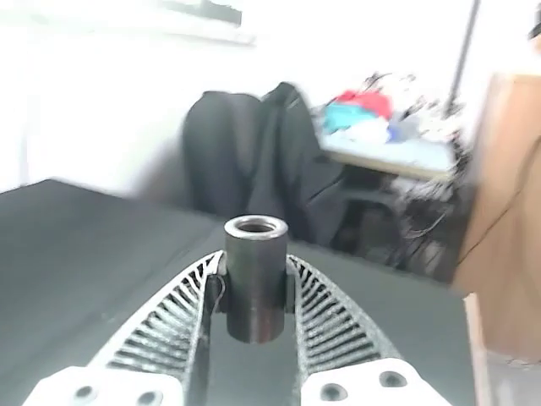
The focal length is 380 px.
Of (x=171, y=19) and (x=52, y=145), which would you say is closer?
(x=52, y=145)

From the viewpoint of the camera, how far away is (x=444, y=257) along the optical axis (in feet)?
4.075

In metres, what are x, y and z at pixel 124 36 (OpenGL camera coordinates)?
(-0.277, 0.296, -0.682)

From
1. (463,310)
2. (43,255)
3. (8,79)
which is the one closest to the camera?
(463,310)

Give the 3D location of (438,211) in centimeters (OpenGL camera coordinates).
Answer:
(56.6, -3.1, -136.5)

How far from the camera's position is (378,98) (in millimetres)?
967

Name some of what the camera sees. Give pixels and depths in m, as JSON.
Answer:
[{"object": "black sleeve", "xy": [254, 288], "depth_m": 0.119}]

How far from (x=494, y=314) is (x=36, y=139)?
1182 mm

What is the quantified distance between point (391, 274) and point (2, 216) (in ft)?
1.630

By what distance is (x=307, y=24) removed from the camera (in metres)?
1.257

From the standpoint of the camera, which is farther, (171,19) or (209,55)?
(209,55)

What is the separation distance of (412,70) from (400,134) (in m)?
0.512

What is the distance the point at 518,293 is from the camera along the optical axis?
1.039 metres

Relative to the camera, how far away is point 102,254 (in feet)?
1.466

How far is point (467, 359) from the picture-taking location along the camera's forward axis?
0.304 m

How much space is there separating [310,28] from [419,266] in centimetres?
93.6

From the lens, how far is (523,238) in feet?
3.212

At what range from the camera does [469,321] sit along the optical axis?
0.348 metres
